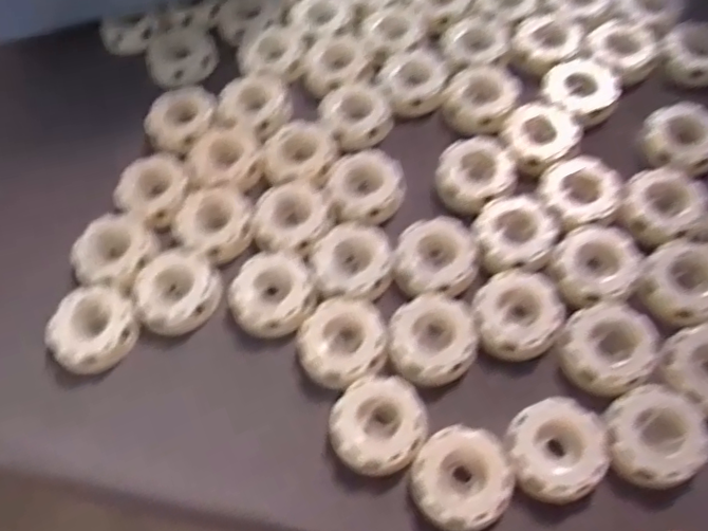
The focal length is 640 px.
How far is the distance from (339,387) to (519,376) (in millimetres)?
141

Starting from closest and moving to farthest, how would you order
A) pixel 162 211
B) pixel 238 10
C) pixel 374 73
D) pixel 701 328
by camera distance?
pixel 701 328 → pixel 162 211 → pixel 374 73 → pixel 238 10

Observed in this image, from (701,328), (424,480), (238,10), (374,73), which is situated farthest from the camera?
(238,10)

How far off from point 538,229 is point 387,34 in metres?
0.27

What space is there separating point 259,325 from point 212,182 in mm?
146

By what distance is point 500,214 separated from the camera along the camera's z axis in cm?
53.1

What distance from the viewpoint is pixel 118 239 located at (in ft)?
1.78

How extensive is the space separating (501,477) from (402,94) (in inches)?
13.97

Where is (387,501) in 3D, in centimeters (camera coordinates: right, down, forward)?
(2.3, 16.5, 44.6)

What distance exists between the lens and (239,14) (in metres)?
0.70

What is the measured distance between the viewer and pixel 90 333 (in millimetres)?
508

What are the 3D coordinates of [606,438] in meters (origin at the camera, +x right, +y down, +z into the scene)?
(0.175, 0.120, 0.444)

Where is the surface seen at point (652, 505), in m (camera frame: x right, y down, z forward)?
(0.206, 0.165, 0.439)

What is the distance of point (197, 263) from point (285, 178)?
0.11 m

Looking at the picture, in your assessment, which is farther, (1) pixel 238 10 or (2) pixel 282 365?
(1) pixel 238 10

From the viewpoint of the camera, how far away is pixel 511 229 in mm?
535

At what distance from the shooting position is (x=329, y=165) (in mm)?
574

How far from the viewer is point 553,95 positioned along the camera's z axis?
61.0cm

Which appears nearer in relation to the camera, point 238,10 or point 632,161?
point 632,161

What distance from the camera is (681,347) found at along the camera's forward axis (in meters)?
0.48

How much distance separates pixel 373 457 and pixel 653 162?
384mm

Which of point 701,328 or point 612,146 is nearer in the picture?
point 701,328

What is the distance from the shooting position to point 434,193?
57.2 centimetres
